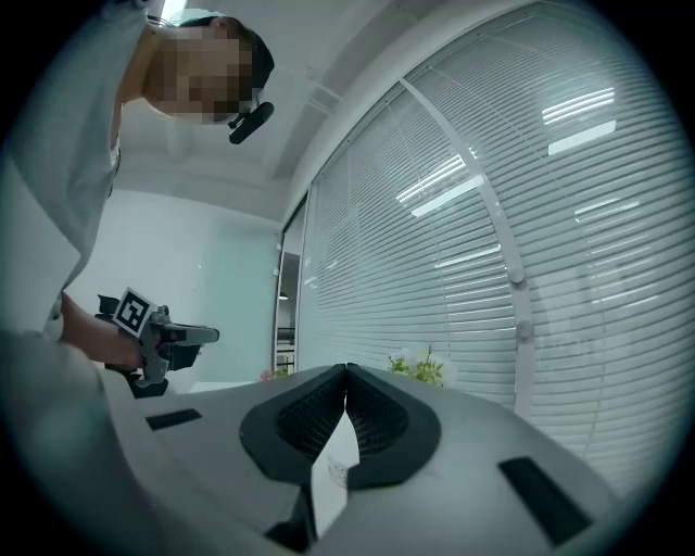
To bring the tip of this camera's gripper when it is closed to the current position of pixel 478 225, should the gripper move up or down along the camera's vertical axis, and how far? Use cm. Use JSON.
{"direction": "up", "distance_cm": 17.8}

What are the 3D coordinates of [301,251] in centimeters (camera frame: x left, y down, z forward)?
(36.3, -20.2, 122.5)

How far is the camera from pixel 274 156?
2.00 meters

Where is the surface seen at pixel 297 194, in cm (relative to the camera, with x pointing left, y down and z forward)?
(60.1, -96.7, 175.0)

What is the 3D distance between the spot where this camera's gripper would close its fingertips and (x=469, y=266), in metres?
0.38

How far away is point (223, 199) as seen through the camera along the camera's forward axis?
5.844ft

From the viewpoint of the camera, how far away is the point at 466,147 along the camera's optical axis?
0.34m

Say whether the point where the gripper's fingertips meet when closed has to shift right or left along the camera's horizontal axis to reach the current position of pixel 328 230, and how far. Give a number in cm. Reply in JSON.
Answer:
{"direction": "left", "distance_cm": 11.3}

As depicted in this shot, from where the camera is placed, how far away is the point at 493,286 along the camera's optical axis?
0.925 feet

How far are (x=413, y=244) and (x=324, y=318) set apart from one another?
1.819 ft

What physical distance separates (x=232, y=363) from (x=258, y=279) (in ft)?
3.17

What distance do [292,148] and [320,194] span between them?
164.3cm

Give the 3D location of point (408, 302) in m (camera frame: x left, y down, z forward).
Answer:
(-0.174, 0.072, 0.455)

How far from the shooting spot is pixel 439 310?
0.38 metres

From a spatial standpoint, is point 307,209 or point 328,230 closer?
point 328,230

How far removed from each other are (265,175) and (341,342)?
2.84 metres

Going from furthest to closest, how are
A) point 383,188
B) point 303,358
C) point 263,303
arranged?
point 263,303 > point 303,358 > point 383,188

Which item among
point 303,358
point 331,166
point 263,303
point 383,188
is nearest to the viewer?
point 383,188

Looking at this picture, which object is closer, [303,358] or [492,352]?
[492,352]

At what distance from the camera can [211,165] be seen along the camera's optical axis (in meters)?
1.75

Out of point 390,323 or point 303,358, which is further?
point 303,358

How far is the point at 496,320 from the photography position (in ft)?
0.87

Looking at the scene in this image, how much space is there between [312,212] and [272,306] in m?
1.18

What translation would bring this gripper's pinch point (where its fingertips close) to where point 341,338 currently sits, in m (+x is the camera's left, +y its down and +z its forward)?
(0.023, 0.205, 0.565)

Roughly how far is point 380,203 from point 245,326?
5.777 feet

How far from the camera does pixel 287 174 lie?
2.41 m

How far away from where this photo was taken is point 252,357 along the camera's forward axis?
4.971ft
